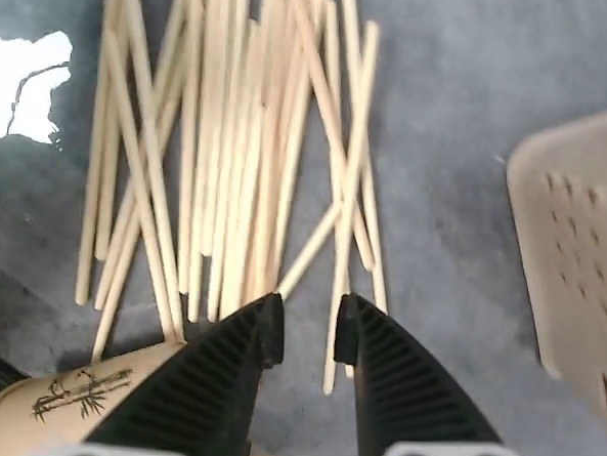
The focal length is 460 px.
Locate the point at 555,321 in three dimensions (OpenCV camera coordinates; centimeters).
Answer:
(13.0, 4.8, 23.5)

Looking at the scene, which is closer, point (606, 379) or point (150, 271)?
point (606, 379)

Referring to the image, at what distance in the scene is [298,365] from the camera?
26.3cm

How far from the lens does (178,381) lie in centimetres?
9.5

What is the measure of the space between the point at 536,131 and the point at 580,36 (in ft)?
0.152

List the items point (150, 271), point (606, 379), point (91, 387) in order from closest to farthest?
point (606, 379), point (91, 387), point (150, 271)

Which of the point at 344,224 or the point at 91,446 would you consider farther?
the point at 344,224

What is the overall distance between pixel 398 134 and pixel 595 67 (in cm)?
9.8

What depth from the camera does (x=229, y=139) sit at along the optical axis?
0.733 ft

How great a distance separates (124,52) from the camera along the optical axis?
0.213 meters

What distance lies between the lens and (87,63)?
0.714ft

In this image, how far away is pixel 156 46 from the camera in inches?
8.50

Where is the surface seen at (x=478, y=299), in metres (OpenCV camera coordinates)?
(0.097, 0.040, 0.252)

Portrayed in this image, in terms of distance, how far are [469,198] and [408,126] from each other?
0.049 meters

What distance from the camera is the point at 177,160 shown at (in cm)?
23.0

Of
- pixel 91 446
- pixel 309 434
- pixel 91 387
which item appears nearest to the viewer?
pixel 91 446

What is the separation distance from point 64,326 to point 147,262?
0.061 m

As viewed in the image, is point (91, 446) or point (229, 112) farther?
point (229, 112)

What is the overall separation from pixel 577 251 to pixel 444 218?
0.067 meters

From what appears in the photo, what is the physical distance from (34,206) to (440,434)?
22.8cm

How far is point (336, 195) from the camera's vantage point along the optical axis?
0.234 meters

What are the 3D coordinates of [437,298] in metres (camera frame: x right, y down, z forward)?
(0.074, 0.039, 0.252)

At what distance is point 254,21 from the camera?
210 millimetres
